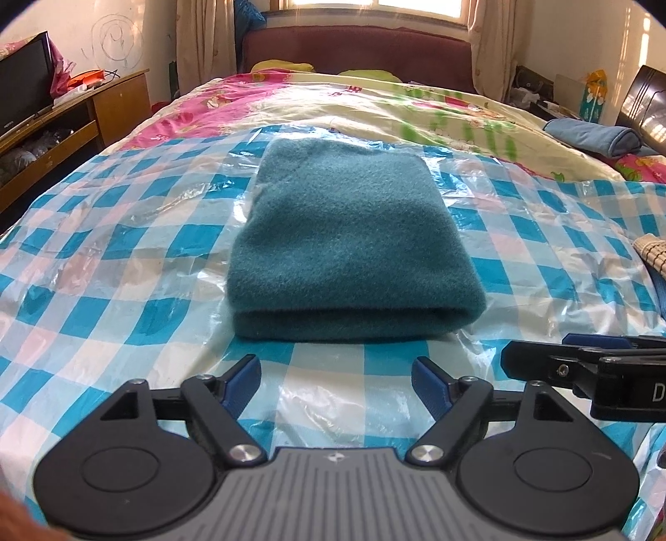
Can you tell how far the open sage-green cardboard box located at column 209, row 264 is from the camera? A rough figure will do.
no open sage-green cardboard box in view

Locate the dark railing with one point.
not visible

Looking at this photo, is the spot at column 125, row 189 or the checked plastic sheet located at column 124, row 258 farther from where the picture was taken?
the spot at column 125, row 189

